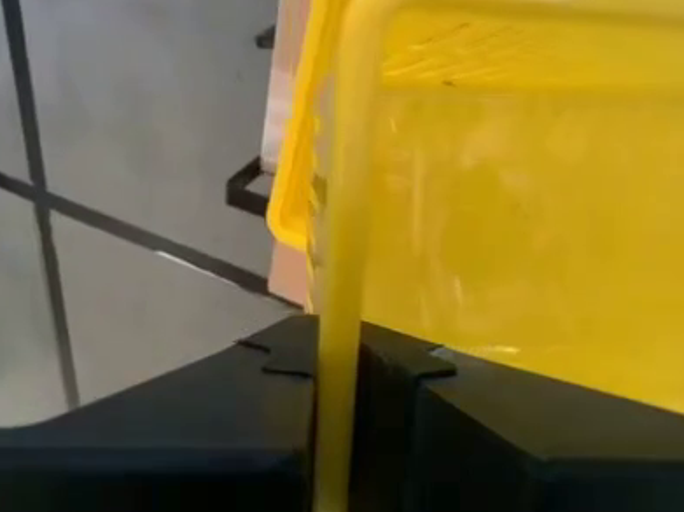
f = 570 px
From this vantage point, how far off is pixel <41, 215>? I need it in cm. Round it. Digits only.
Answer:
176
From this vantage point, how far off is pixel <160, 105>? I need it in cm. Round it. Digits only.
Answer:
138
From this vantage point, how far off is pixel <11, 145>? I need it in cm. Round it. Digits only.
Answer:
167
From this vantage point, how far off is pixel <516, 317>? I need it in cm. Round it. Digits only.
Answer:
18
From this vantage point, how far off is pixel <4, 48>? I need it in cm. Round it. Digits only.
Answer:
148
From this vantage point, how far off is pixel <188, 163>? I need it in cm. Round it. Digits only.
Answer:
144
